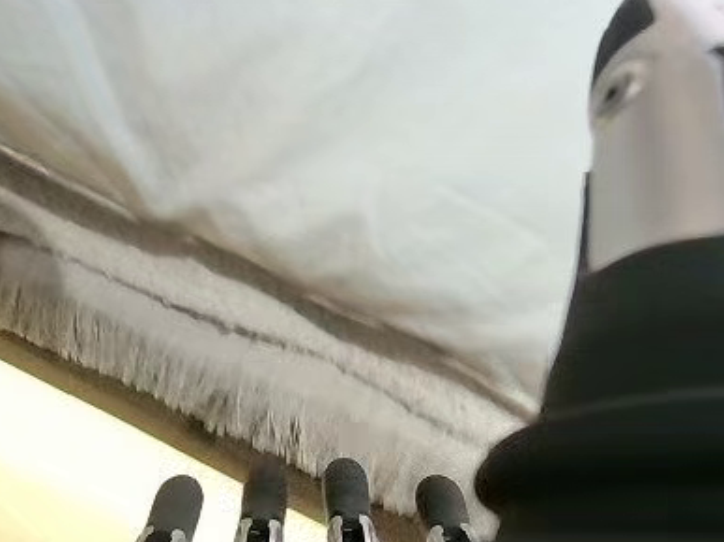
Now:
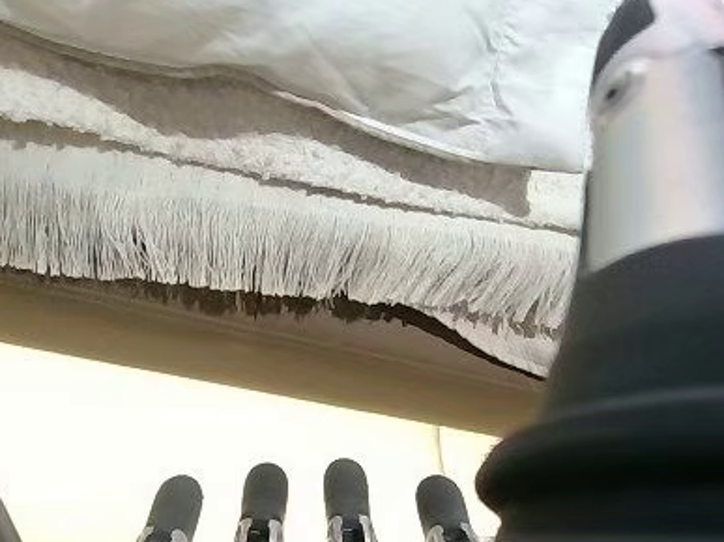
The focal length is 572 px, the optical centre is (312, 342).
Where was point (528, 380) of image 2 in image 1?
out of view
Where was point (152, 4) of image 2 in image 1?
[358, 290]
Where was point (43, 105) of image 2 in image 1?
[252, 317]
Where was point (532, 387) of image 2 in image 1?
out of view
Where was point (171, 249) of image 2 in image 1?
[316, 444]
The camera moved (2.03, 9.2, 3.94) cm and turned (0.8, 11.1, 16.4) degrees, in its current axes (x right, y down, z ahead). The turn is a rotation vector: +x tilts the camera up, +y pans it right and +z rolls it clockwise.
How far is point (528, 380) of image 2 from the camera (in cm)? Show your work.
Same point in image 1: out of view, so can't triangulate
Depth ≈ 32.5 cm
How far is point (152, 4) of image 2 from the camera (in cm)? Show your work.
Same point in image 1: (358, 290)
Lens distortion: small
Corrected for the turn = (358, 290) rotated by (-0.8, -11.1, -16.4) degrees = (233, 303)
Parallax in y = 303 - 4 = 299 px
Pixels from centre = 303 - 342 = -39 px
Depth = (focal length * move down - pixels from centre * move ahead) / parallax = (572 * 9.2 - (-39) * 3.94) / 299 = (5262.4 - (-153.66)) / 299 = 5416.06 / 299 = 18.1 cm
